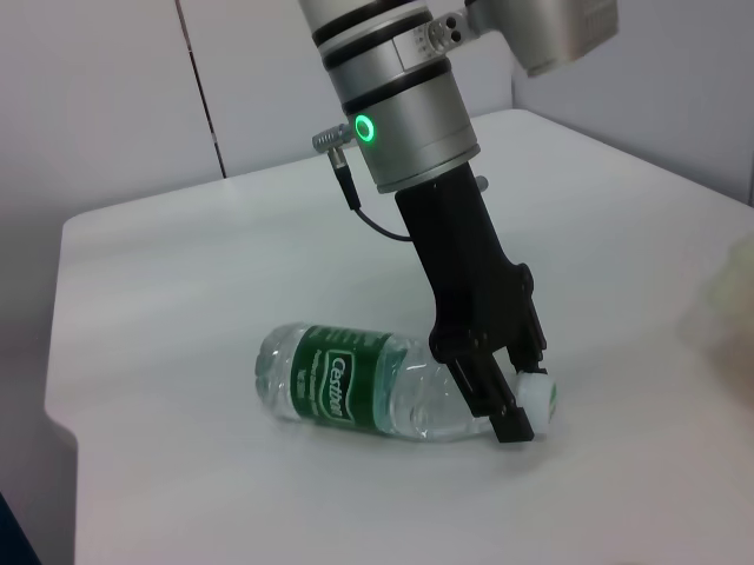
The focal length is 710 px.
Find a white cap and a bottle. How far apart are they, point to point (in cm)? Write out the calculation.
White cap: at (540, 396), depth ≈ 39.6 cm
Bottle: at (352, 384), depth ≈ 40.9 cm
Gap in the image plane ≈ 10.4 cm
Depth gap = 40.9 - 39.6 = 1.3 cm
Total distance = √(gap in the image plane² + depth gap²) = √(10.4² + 1.3²) = 10.5 cm
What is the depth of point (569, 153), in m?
0.804
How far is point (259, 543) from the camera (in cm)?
37.5
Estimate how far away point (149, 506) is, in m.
0.409
